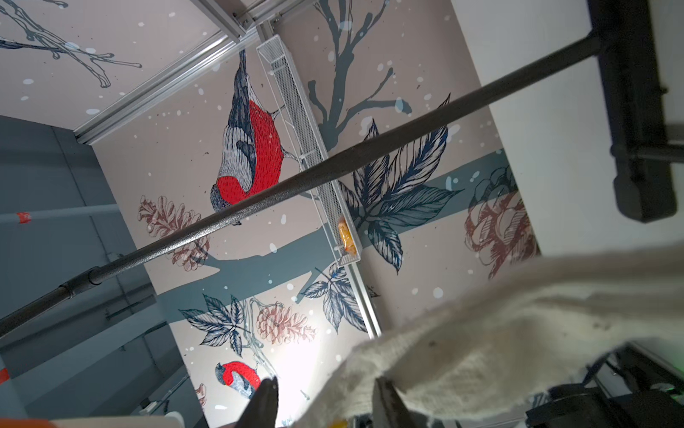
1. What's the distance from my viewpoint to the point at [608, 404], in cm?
34.5
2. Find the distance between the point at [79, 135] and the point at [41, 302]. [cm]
66.3
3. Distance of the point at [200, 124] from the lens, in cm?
72.0
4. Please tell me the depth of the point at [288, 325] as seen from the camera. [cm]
74.6
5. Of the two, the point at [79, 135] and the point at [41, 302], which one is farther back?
point at [79, 135]
